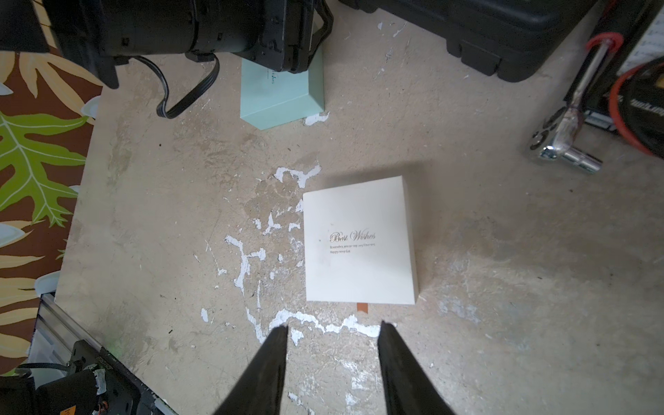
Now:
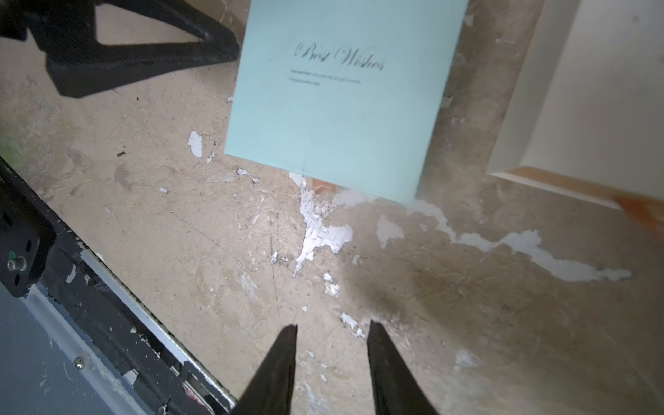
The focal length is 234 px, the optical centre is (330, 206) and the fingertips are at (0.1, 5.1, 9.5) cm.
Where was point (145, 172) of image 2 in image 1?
[183, 338]
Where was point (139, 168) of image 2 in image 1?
[180, 337]
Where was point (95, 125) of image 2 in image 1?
[157, 319]
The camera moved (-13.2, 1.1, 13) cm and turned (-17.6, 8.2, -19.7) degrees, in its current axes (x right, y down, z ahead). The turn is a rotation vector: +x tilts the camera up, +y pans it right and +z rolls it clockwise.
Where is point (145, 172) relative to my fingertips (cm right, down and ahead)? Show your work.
Match in image 1: (183, 338)
Lens distortion: small, but non-square pixels can throw off triangulation
Estimated depth ~ 17.8 cm
Right of the camera ~ -14.1 cm
Down from the camera ~ -2.4 cm
Offset = (right, down, depth) - fingertips = (-14.1, -2.4, 17.8) - (0.1, 5.1, 9.5) = (-14.2, -7.5, 8.3) cm
Between the fingers? no
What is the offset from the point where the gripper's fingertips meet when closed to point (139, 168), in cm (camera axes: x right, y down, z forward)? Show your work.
Match in image 1: (180, 337)
Lens distortion: small, but non-square pixels can throw off triangulation
Estimated depth ~ 18.0 cm
Right of the camera ~ -14.8 cm
Down from the camera ~ -2.7 cm
Offset = (right, down, depth) - fingertips = (-14.8, -2.7, 18.0) - (0.1, 5.1, 9.5) = (-14.9, -7.8, 8.5) cm
Between the fingers? no
